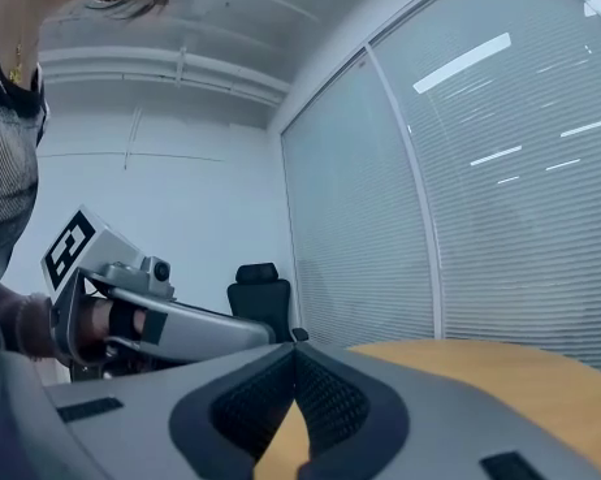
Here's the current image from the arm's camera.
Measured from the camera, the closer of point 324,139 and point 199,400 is point 199,400.
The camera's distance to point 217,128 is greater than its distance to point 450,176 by 107.4 centimeters.
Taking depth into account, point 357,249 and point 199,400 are 113.3 centimeters apart.
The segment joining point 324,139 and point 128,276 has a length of 145.3 centimeters.
